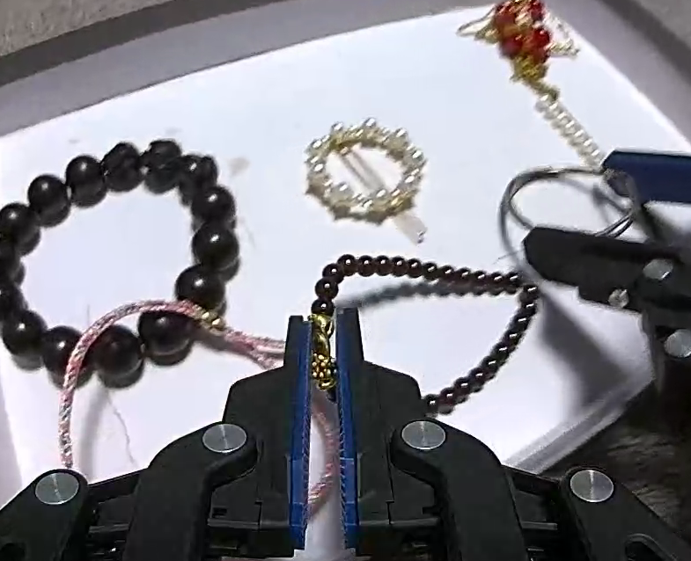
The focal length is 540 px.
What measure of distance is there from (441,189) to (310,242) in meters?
0.05

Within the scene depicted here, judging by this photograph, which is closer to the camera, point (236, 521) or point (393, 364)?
point (236, 521)

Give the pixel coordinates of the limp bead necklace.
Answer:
[512, 333]

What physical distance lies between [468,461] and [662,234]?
15.1cm

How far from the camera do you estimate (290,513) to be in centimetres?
6.9

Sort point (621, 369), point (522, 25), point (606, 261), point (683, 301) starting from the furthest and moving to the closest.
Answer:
1. point (522, 25)
2. point (621, 369)
3. point (606, 261)
4. point (683, 301)

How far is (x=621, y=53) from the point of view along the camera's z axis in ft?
0.72

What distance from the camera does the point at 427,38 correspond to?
224mm

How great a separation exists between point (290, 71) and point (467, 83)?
74mm

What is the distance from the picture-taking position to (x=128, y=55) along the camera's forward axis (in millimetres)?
181

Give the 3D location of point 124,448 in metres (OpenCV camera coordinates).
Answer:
(-0.056, 0.045, 0.129)

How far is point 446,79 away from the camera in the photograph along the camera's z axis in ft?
0.69

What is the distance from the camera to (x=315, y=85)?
20.3cm

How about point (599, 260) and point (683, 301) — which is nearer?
point (683, 301)

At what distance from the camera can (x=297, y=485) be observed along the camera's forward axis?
0.07 metres

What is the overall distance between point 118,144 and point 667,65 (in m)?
0.23

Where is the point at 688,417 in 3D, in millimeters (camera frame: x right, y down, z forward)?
(106, 46, 141)

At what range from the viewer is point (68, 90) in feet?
0.59
